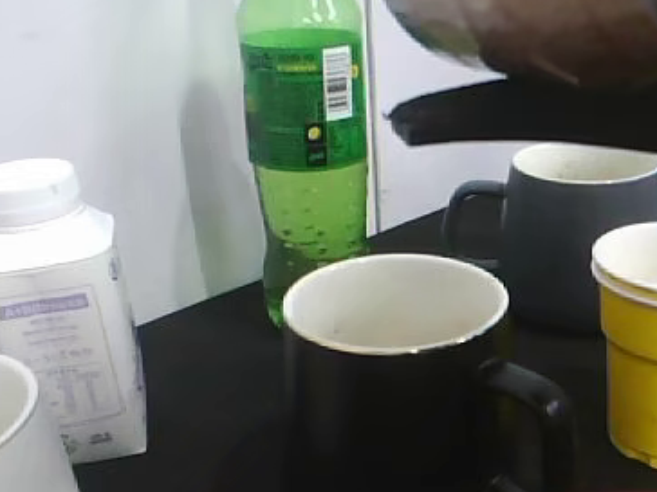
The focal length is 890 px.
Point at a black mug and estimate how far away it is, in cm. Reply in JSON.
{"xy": [392, 395], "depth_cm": 28.6}
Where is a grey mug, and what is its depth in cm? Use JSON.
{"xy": [573, 224], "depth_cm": 44.6}
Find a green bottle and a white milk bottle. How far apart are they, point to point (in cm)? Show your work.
Green bottle: pixel (298, 107), depth ~ 42.2 cm
White milk bottle: pixel (51, 305), depth ~ 34.3 cm
Difference across the image ~ 13.0 cm
Depth difference = 42.2 - 34.3 = 7.9 cm
Distance = sqrt(difference across the image**2 + depth difference**2) = sqrt(13.0**2 + 7.9**2) = 15.2 cm
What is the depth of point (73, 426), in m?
0.365
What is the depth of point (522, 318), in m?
0.487
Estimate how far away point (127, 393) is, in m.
0.370
